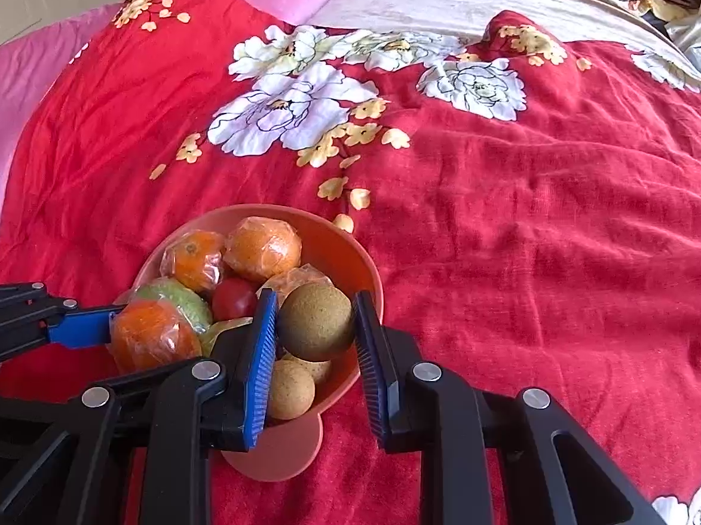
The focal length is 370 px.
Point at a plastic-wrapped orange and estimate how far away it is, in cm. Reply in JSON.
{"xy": [264, 247], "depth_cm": 18.9}
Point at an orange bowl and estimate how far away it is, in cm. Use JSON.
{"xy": [287, 447], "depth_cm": 12.6}
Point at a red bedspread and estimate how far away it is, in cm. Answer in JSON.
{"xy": [566, 226], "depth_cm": 17.9}
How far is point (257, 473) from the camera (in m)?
0.121
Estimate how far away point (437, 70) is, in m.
0.316
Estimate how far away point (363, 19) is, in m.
0.562
